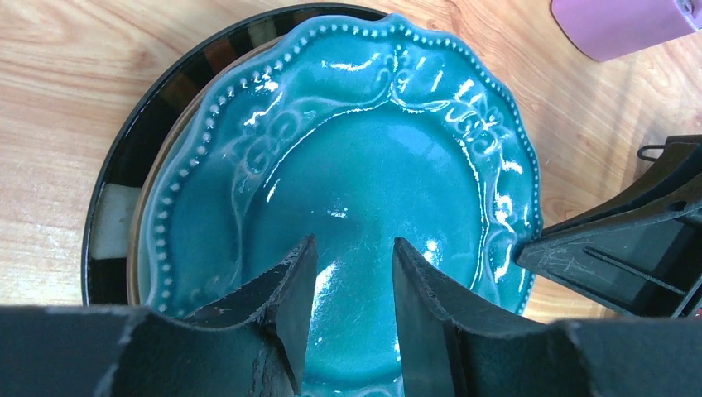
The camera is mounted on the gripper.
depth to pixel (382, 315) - 174 mm
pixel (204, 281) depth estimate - 123 mm
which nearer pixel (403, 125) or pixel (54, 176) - Pixel (54, 176)
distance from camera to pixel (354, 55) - 135 mm
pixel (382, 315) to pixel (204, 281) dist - 87 mm
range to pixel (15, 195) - 124 mm
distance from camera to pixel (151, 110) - 120 mm
